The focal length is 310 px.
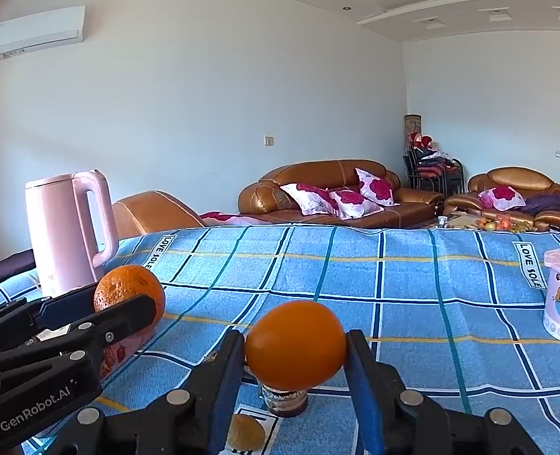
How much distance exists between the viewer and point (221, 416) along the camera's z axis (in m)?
0.07

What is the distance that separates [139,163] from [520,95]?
436.1 centimetres

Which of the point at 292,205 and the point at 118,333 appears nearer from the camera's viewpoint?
the point at 118,333

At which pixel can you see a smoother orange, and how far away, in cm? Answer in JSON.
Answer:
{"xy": [296, 345], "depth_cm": 10.2}

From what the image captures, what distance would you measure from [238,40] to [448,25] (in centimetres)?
282.6

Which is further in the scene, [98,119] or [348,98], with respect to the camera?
[348,98]

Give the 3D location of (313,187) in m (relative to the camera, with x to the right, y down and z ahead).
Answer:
(0.291, -0.354, 2.669)

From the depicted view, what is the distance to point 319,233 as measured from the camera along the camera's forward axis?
487 millimetres

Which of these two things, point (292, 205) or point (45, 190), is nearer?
point (45, 190)

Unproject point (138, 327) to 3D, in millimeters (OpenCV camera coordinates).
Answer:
(-77, 52, 147)

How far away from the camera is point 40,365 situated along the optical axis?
8.0 centimetres

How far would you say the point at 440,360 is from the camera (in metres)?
0.23

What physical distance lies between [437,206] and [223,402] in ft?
11.57

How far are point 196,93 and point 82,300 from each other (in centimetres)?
266.2

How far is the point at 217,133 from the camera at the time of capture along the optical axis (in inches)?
103.39

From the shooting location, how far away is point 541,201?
237.1cm

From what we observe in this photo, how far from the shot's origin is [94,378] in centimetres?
9.1

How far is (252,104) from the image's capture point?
9.140 ft
